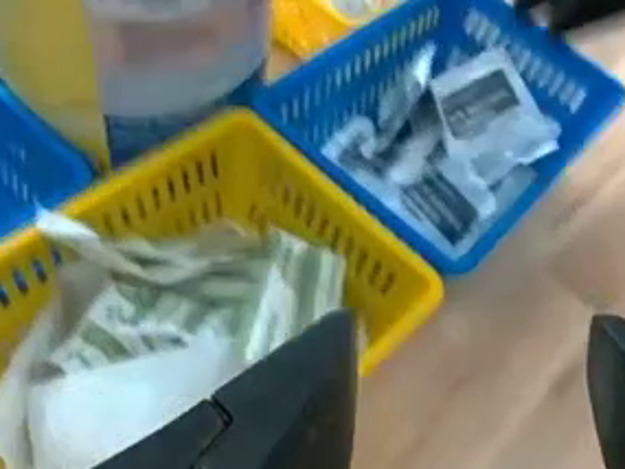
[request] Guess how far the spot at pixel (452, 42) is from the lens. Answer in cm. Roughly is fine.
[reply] 38 cm.
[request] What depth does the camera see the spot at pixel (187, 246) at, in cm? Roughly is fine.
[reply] 29 cm.
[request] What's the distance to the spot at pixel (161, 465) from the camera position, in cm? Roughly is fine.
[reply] 6 cm.
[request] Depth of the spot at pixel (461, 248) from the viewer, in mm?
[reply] 311 mm.
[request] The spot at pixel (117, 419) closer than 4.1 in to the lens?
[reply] No.
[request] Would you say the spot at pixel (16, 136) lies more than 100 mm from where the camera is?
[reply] Yes.
